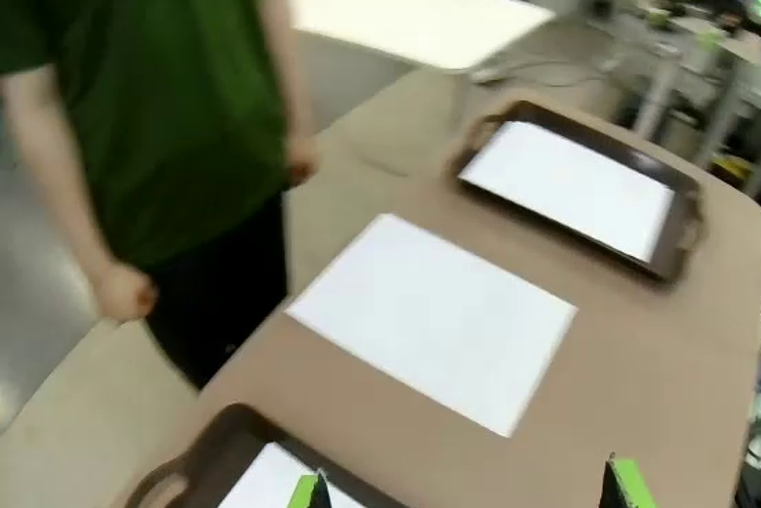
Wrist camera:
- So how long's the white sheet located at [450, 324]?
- Roughly 29.7 centimetres
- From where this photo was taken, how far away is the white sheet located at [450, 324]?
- Roughly 59.8 centimetres
